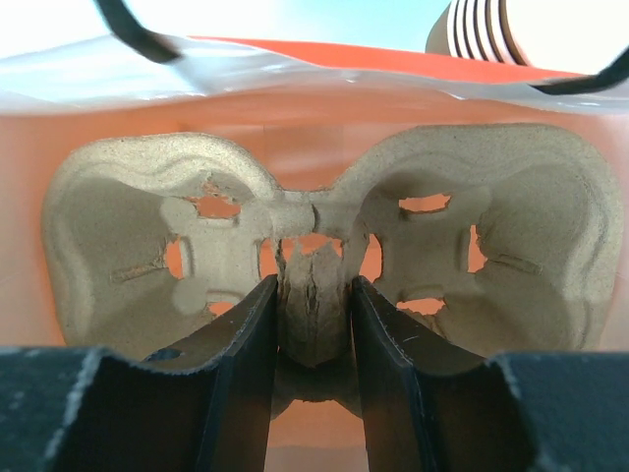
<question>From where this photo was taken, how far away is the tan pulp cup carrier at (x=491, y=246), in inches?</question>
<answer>~6.5 inches</answer>
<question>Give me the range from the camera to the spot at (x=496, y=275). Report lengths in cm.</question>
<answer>~16.5 centimetres</answer>
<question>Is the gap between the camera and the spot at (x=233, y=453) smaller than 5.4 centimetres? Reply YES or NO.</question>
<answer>NO</answer>
